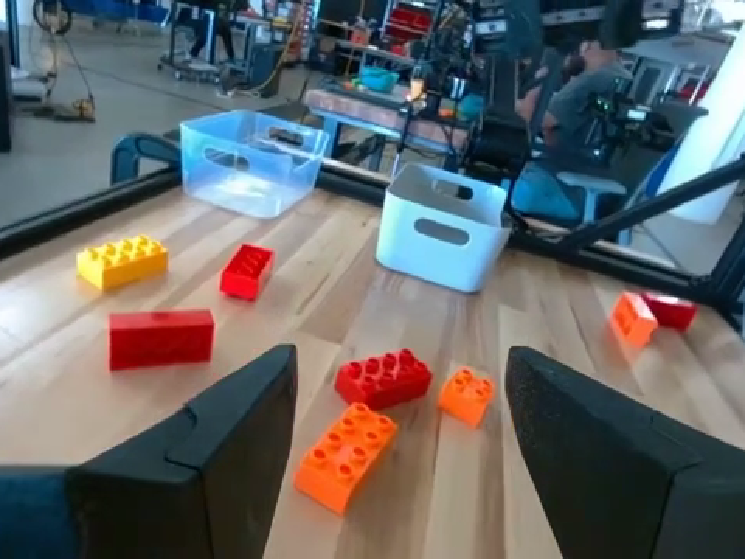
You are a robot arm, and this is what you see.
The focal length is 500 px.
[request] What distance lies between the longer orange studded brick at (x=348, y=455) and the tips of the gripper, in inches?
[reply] 7.2 in
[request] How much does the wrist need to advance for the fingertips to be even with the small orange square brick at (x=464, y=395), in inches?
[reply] 8.2 in
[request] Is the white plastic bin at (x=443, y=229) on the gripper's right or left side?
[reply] Right
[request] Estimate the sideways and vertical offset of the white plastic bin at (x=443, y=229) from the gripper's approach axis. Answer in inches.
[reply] Right 2.8 in, down 2.8 in
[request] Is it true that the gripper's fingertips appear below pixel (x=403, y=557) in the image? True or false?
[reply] False
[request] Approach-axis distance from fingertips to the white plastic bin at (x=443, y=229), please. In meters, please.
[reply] 0.425 m
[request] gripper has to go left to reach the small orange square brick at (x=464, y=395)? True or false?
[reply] False
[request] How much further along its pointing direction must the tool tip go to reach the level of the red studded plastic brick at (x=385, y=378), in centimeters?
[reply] 20.6 cm
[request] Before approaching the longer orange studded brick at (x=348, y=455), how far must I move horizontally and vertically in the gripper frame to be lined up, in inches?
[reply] Left 0.8 in, down 5.0 in
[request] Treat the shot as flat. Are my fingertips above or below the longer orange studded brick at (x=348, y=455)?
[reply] Above
